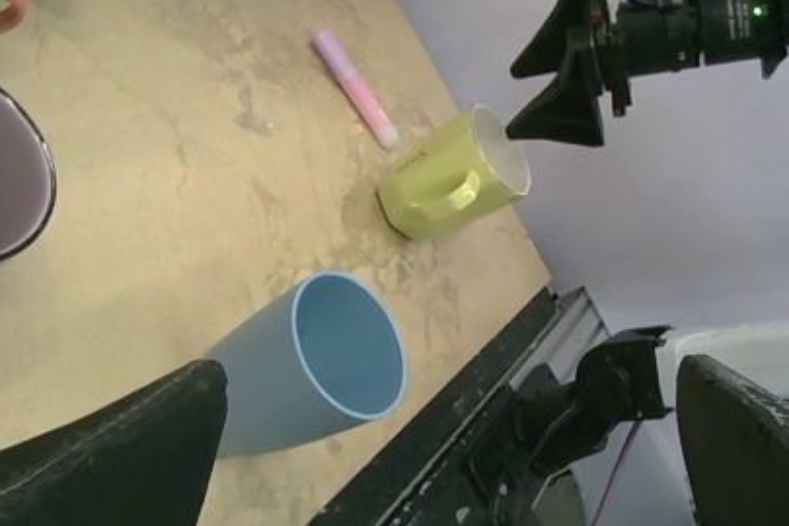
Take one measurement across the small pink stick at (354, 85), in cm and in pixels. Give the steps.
True size ≈ 11.7 cm
Opposite edges: (320, 33), (394, 145)
Apparent size = √((394 - 320)² + (145 - 33)²) = 134 px
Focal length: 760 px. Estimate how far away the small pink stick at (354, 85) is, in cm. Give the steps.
Distance from the camera = focal length · true size / apparent size = 760 · 11.7 / 134 = 66.4 cm
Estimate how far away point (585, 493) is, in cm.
71.4
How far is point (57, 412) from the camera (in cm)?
34.6
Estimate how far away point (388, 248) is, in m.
0.634
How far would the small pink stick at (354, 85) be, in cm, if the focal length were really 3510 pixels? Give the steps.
Distance from the camera = focal length · true size / apparent size = 3510 · 11.7 / 134 = 306.5 cm
